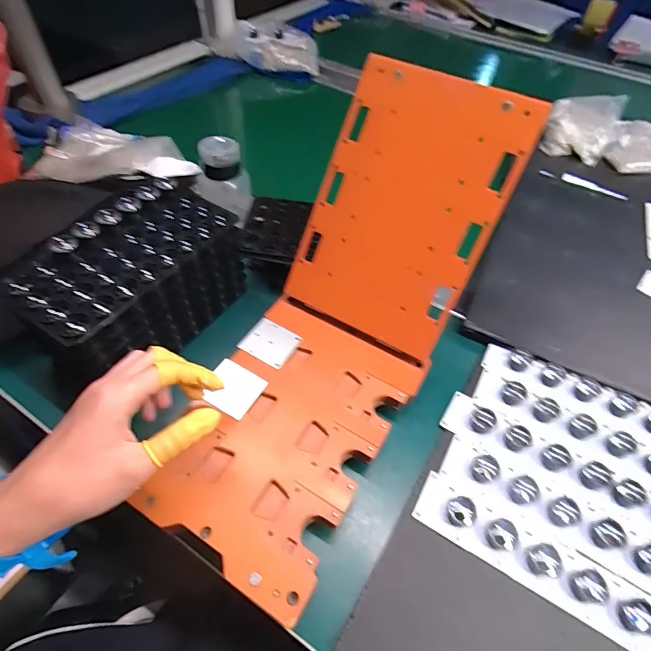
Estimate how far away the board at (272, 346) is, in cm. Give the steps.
Endpoints: (249, 331), (291, 355)
Actual span ~ 4.7 cm
Span in pixels = sqrt((291 - 249)**2 + (355 - 331)**2) = 48 px
Focal length ~ 390 px
Distance from the camera = focal length * actual span / span in pixels = 390 * 4.7 / 48 = 38.2 cm
